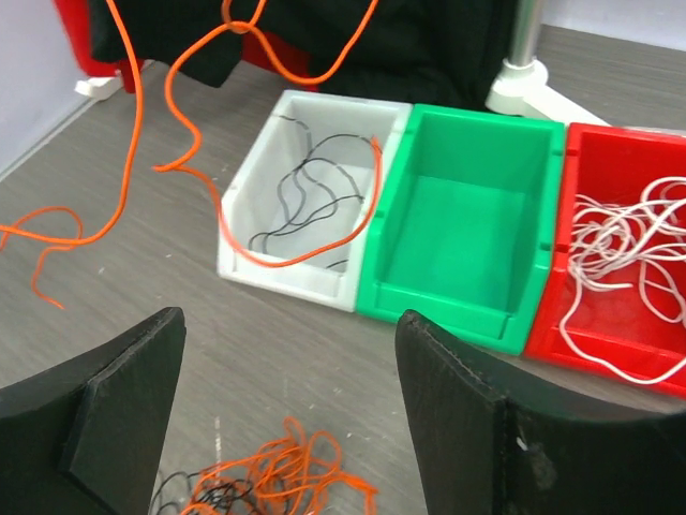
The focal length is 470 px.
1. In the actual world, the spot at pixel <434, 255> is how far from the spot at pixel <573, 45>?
approx 33.2 centimeters
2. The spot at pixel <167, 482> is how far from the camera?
About 32.4 centimeters from the camera.
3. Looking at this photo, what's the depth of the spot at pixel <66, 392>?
The camera is 7.4 centimeters from the spot at pixel <66, 392>.
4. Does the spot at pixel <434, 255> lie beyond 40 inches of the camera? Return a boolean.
false
